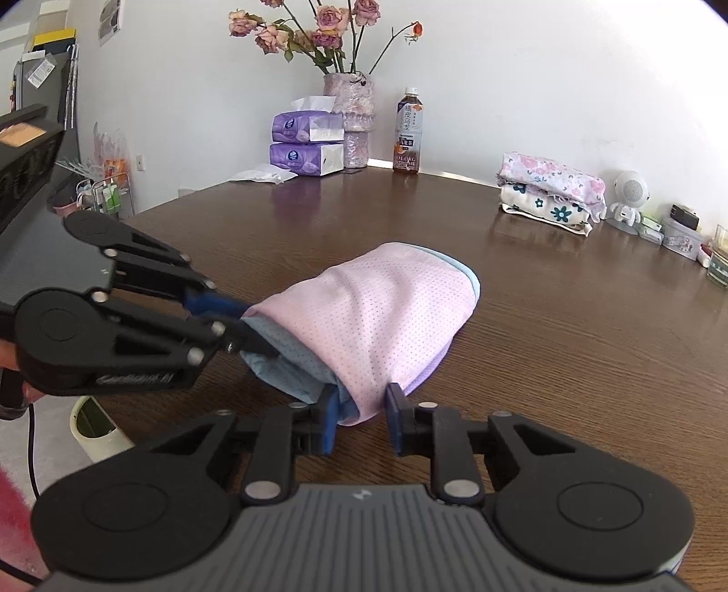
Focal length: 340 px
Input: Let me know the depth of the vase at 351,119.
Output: 70.0 cm
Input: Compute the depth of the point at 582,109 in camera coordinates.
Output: 53.8 cm
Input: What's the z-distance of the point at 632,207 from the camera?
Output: 53.8 cm
